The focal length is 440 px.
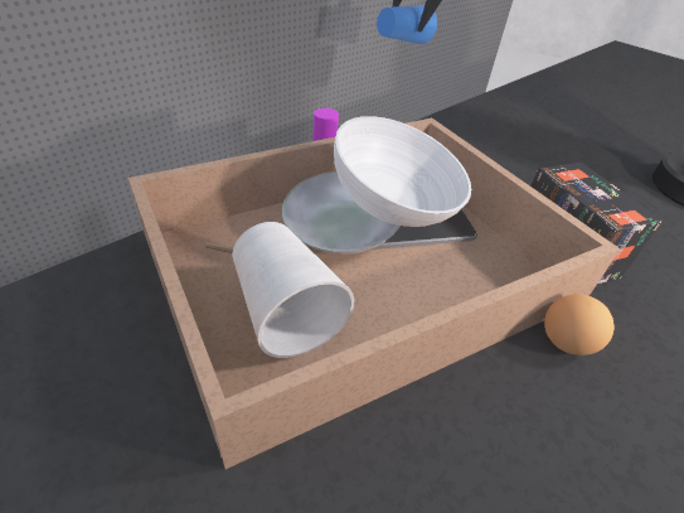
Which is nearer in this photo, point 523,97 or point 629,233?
point 629,233

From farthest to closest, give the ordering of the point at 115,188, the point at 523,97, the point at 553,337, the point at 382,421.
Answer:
the point at 523,97 → the point at 115,188 → the point at 553,337 → the point at 382,421

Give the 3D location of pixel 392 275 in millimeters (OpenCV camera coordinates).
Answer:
(55, 21, 487)

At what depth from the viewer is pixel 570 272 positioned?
41.0 cm

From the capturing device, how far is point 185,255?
48.5 cm

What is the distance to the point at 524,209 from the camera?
1.671 ft

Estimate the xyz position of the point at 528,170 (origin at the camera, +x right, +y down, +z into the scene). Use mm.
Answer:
(283, -130, 684)

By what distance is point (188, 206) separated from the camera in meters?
0.504

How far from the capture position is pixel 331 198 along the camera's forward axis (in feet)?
1.812

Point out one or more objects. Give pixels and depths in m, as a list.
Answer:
- cup (280, 276): 0.355 m
- bowl (398, 172): 0.532 m
- ball (578, 324): 0.396 m

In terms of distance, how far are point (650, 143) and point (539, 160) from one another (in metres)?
0.239

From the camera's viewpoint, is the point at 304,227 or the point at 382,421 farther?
the point at 304,227

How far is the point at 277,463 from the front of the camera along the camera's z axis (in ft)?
1.086

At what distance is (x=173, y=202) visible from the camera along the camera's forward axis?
1.613 feet

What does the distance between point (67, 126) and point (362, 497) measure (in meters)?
0.714

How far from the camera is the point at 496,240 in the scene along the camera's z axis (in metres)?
0.547

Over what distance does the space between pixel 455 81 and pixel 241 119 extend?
0.798 meters

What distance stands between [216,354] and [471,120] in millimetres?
628
